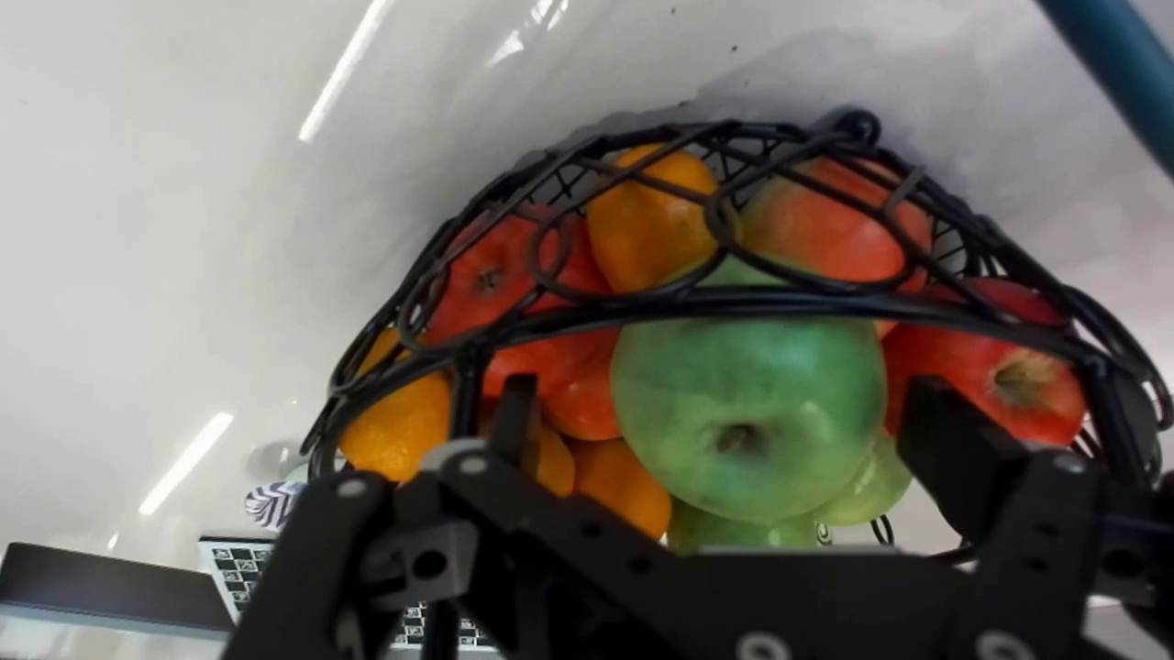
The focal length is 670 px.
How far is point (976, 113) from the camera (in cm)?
23.7
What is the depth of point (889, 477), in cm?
30.6
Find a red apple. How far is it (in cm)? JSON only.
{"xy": [1027, 377], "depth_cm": 21.7}
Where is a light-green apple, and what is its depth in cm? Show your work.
Position in the image: (748, 413)
Edge pixels: (619, 423), (882, 417)
Span in pixels = √((882 - 619)² + (423 - 417)²) = 263 px
Physical span ≈ 6.5 cm
Distance = focal length × physical span / span in pixels = 670 × 6.5 / 263 = 16.6 cm
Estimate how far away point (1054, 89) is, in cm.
22.8
